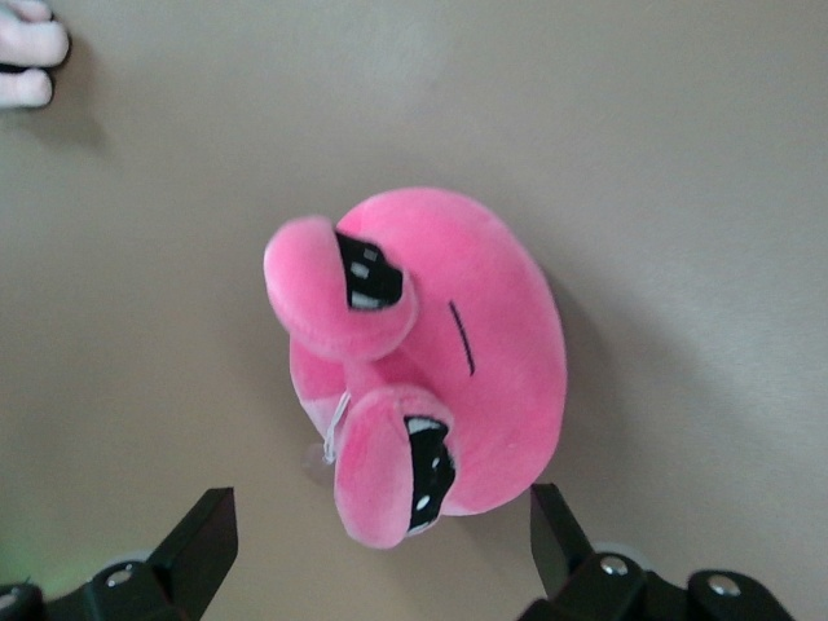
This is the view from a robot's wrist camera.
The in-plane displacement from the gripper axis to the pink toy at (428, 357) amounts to 1.6 cm right and 3.6 cm up.
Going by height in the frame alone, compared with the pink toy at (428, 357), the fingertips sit lower.
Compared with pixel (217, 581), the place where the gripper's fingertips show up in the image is higher.
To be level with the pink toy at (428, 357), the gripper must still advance 4.6 cm.
